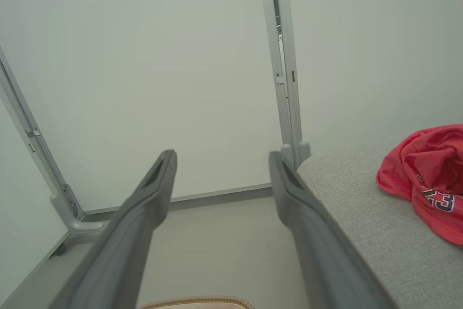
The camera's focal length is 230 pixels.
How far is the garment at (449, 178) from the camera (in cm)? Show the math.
True span ≈ 13.1 cm
Edge pixels: (439, 235), (459, 125)
Apparent span = √((459 - 439)² + (235 - 125)²) = 112 px
Distance from the camera = focal length × true span / apparent span = 230 × 13.1 / 112 = 26.9 cm
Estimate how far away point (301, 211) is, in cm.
8.1
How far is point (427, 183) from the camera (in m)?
0.278
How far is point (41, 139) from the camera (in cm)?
92.1
